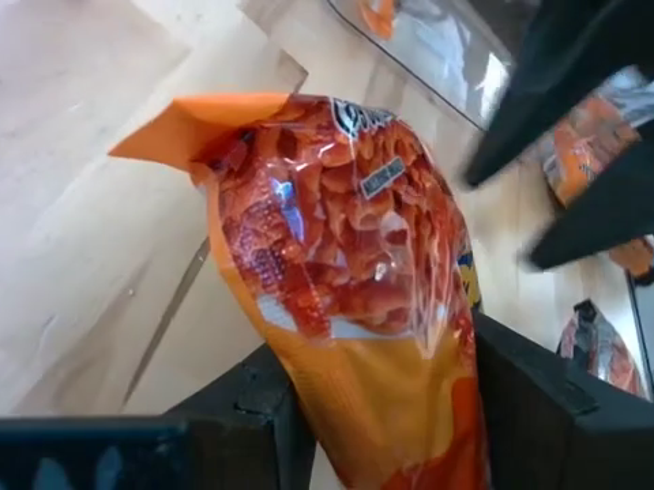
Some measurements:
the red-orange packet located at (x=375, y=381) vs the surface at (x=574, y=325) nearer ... the red-orange packet located at (x=375, y=381)
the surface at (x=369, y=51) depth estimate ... 25.9 centimeters
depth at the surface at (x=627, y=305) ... 38.2 centimeters
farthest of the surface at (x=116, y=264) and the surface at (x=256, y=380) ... the surface at (x=116, y=264)
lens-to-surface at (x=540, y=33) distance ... 14.4 centimeters
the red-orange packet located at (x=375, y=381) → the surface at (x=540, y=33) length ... 13.5 centimeters
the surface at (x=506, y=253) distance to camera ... 27.3 centimeters
